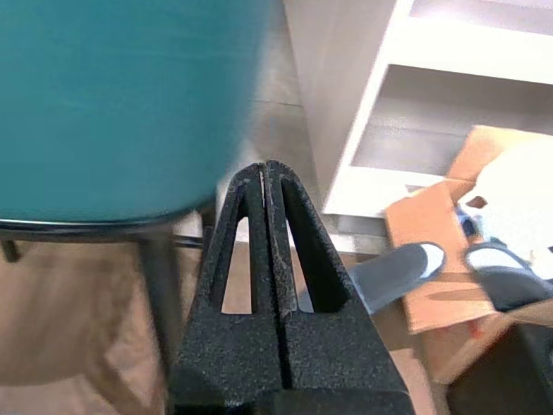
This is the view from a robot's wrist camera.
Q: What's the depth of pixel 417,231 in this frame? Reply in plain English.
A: Somewhere near 0.887 metres.
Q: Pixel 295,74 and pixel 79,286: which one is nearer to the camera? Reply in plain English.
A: Pixel 79,286, I think.
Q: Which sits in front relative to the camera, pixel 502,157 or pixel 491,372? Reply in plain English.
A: Pixel 491,372 sits closer.
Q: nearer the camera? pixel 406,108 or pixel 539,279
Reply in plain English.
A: Pixel 539,279, it seems.
